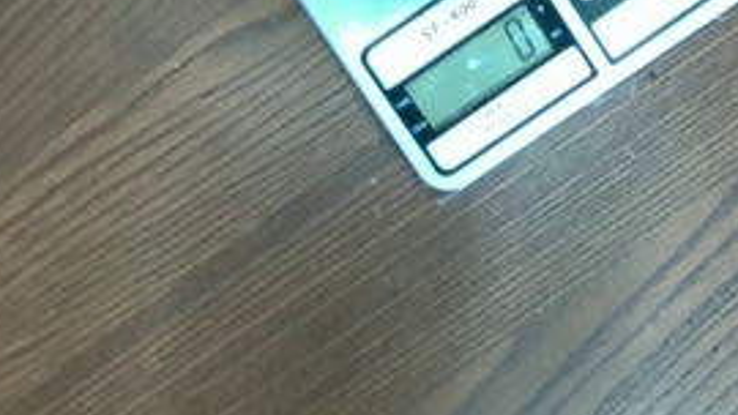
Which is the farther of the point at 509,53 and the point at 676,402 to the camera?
the point at 676,402

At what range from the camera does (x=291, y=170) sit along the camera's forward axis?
34.3cm

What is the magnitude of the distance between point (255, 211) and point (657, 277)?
156 mm

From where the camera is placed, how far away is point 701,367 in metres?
0.340

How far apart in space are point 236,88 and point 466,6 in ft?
0.307

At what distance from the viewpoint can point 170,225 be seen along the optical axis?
348mm

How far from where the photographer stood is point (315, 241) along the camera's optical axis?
1.131 ft

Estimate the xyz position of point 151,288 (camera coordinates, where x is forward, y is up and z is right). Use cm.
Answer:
(35.0, -3.1, -8.4)

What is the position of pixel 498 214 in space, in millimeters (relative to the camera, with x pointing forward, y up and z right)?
(340, -2, 50)

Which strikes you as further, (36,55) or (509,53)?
(36,55)

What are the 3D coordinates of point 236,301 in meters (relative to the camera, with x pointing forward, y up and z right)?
(0.349, -0.036, -0.051)

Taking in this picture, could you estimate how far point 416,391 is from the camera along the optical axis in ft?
1.141

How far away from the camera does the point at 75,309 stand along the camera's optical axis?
13.89 inches

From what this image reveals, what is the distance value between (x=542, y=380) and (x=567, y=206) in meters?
0.068

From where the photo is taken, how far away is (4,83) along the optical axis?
34.7cm

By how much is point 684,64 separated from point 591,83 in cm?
4.2

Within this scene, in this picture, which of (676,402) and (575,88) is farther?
(676,402)

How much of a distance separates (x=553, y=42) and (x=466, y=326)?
0.113m

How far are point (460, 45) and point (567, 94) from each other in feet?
0.140

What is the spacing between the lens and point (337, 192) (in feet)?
1.124

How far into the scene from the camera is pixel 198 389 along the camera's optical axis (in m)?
0.353
